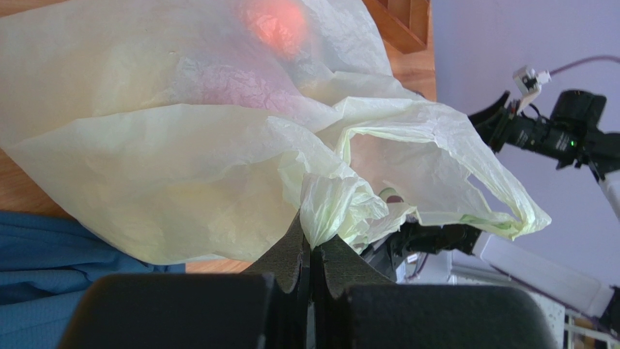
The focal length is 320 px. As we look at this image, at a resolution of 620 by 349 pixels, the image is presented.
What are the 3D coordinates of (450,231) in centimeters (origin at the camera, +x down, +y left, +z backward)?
(10.5, -26.6, -61.1)

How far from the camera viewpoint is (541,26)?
2.222 ft

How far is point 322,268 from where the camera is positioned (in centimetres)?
8.2

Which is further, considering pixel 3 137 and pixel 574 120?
pixel 574 120

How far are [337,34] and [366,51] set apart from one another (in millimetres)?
44

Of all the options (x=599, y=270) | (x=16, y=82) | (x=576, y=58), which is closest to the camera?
(x=16, y=82)

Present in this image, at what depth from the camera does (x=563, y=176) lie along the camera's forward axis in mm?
735

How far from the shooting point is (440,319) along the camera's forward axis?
3.1cm

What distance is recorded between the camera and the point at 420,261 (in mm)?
744

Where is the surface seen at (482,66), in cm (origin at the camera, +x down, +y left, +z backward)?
(-27.1, -40.9, -75.8)

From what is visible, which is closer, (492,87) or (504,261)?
(504,261)

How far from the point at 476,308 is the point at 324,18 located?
13.14 inches

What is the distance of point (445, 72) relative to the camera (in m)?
0.807

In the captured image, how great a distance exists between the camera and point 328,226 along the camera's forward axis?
0.350ft

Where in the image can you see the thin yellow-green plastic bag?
(182,160)

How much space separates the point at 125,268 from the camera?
0.216 metres

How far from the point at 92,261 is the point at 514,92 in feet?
2.808

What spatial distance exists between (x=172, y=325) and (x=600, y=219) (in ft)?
3.160
